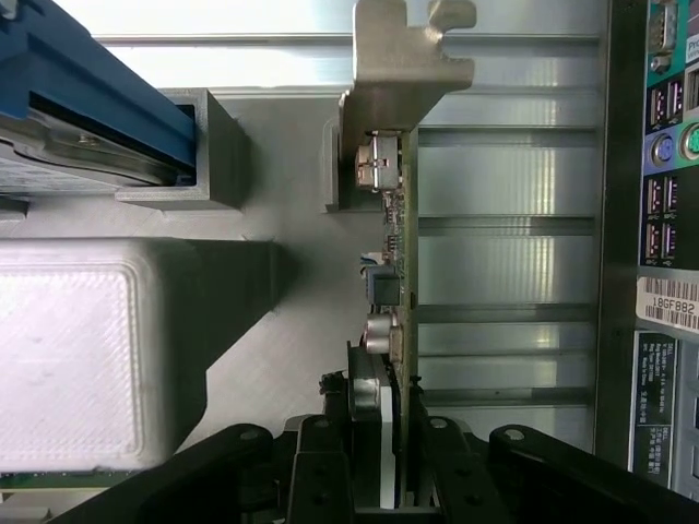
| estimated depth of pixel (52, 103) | 78 millimeters |
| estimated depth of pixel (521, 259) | 194 millimeters |
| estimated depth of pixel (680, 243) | 156 millimeters |
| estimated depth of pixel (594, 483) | 83 millimeters |
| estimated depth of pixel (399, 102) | 79 millimeters |
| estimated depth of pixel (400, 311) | 123 millimeters |
